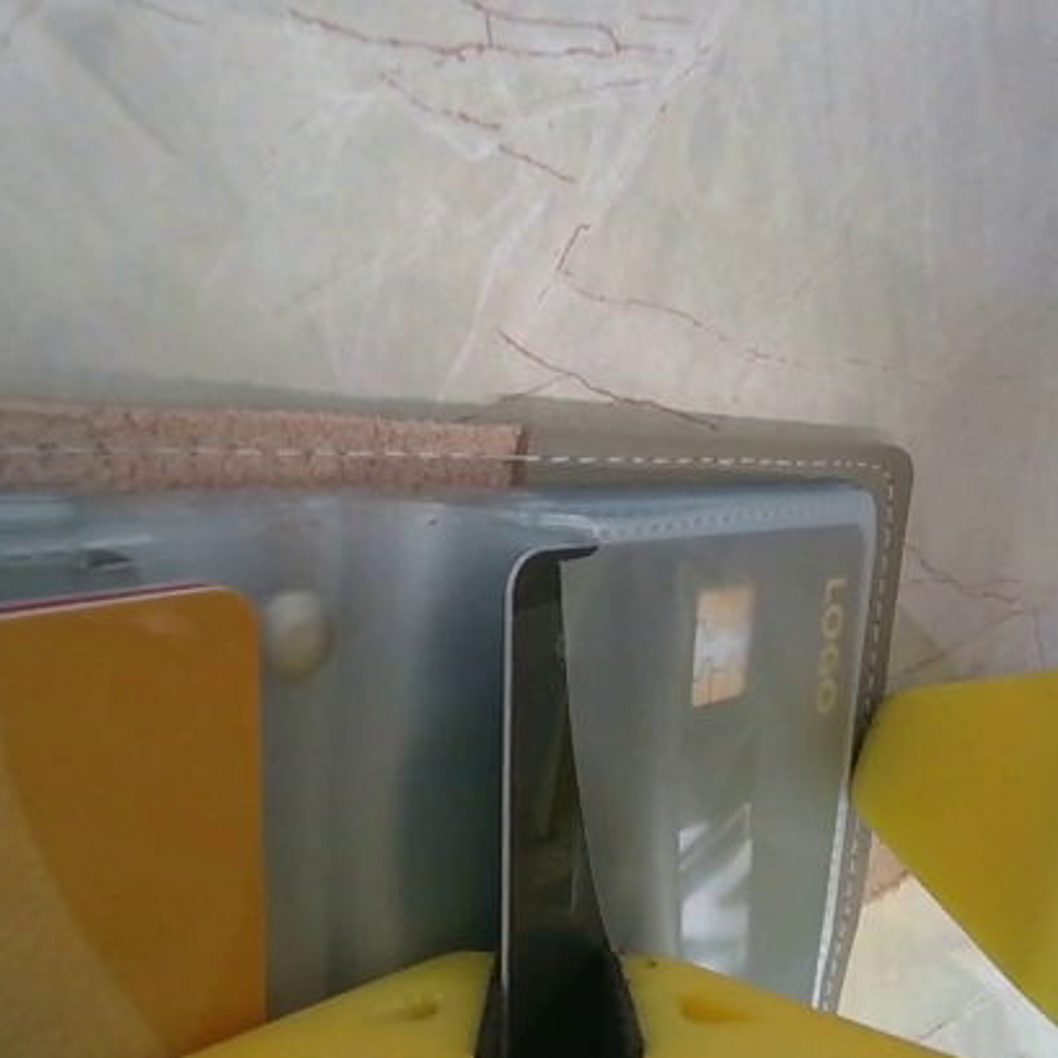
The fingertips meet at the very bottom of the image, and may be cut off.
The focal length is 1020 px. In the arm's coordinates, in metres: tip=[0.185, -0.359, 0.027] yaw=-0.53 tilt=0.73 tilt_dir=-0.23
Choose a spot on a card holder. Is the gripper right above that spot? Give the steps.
Card holder: pixel (208, 441)
Going straight down, the gripper lands at: (563, 1008)
Gap right in the image ~ -0.025 m
Gap up in the image ~ 0.052 m
Image right, in the arm's axes = (cos(yaw), sin(yaw)) = (cos(-0.53), sin(-0.53)) = (0.863, -0.506)
Image up, in the arm's axes = (-sin(yaw), cos(yaw)) = (0.506, 0.863)
Move = gap right * image right + gap up * image up = -0.025 * (0.863, -0.506) + 0.052 * (0.506, 0.863) = (0.005, 0.058) m
New position = tip + move = (0.185, -0.359) + (0.005, 0.058) = (0.190, -0.301) m
Distance to move = sqrt(0.005**2 + 0.058**2) = 0.058 m
Lined up (within 0.02 m)? 0.058 >= 0.02, so no
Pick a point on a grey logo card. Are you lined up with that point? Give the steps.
Grey logo card: pixel (738, 751)
Going straight down, the gripper lands at: (563, 1008)
Gap right in the image ~ 0.022 m
Gap up in the image ~ 0.019 m
Image right, in the arm's axes = (cos(yaw), sin(yaw)) = (cos(-0.53), sin(-0.53)) = (0.863, -0.506)
Image up, in the arm's axes = (-sin(yaw), cos(yaw)) = (0.506, 0.863)
Move = gap right * image right + gap up * image up = 0.022 * (0.863, -0.506) + 0.019 * (0.506, 0.863) = (0.029, 0.005) m
New position = tip + move = (0.185, -0.359) + (0.029, 0.005) = (0.214, -0.354) m
Distance to move = sqrt(0.029**2 + 0.005**2) = 0.029 m
Lined up (within 0.02 m)? 0.029 >= 0.02, so no
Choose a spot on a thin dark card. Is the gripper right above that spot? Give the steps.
Thin dark card: pixel (541, 777)
Going straight down, the gripper lands at: (563, 1008)
Gap right in the image ~ -0.005 m
Gap up in the image ~ 0.025 m
Image right, in the arm's axes = (cos(yaw), sin(yaw)) = (cos(-0.53), sin(-0.53)) = (0.863, -0.506)
Image up, in the arm's axes = (-sin(yaw), cos(yaw)) = (0.506, 0.863)
Move = gap right * image right + gap up * image up = -0.005 * (0.863, -0.506) + 0.025 * (0.506, 0.863) = (0.008, 0.024) m
New position = tip + move = (0.185, -0.359) + (0.008, 0.024) = (0.193, -0.335) m
Distance to move = sqrt(0.008**2 + 0.024**2) = 0.025 m
Lined up (within 0.02 m)? 0.025 >= 0.02, so no
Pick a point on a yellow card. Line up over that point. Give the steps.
Yellow card: pixel (1, 829)
Going straight down, the gripper lands at: (563, 1008)
Gap right in the image ~ -0.043 m
Gap up in the image ~ 0.032 m
Image right, in the arm's axes = (cos(yaw), sin(yaw)) = (cos(-0.53), sin(-0.53)) = (0.863, -0.506)
Image up, in the arm's axes = (-sin(yaw), cos(yaw)) = (0.506, 0.863)
Move = gap right * image right + gap up * image up = -0.043 * (0.863, -0.506) + 0.032 * (0.506, 0.863) = (-0.021, 0.049) m
New position = tip + move = (0.185, -0.359) + (-0.021, 0.049) = (0.164, -0.310) m
Distance to move = sqrt((-0.021)**2 + 0.049**2) = 0.053 m
Lined up before moving (within 0.02 m)? 0.053 >= 0.02, so no
